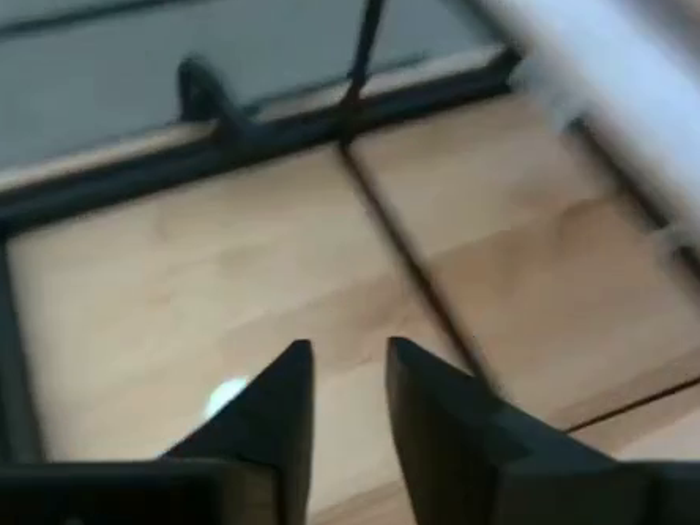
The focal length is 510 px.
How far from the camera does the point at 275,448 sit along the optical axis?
61 millimetres

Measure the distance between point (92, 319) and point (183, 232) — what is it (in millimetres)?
68

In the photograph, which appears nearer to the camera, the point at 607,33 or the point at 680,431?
the point at 607,33

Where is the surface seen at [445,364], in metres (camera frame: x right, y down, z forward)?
(0.017, 0.018, 0.092)

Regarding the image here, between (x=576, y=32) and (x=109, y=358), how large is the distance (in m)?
0.238

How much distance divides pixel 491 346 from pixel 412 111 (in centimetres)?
16.3

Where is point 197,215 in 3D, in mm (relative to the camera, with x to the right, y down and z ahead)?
(-88, -27, 289)

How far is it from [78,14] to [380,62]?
5.368ft

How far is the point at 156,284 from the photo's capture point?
264 mm

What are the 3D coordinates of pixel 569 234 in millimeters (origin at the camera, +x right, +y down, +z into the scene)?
(134, -17, 327)

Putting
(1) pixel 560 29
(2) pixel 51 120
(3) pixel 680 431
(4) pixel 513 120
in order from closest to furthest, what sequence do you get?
1. (1) pixel 560 29
2. (3) pixel 680 431
3. (4) pixel 513 120
4. (2) pixel 51 120

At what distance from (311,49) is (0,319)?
1569 mm

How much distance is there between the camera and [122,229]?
276 millimetres

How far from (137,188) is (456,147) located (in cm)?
20.4

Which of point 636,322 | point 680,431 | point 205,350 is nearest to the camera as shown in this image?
point 205,350

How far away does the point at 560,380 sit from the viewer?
10.89 inches

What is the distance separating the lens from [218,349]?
9.95 inches

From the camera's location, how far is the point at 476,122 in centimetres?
36.2

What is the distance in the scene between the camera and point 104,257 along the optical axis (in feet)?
0.873

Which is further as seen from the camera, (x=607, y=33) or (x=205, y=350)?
(x=205, y=350)

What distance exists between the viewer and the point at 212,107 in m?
0.296

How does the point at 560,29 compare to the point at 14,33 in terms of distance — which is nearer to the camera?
the point at 560,29

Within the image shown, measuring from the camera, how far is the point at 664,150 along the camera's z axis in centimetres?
15.6
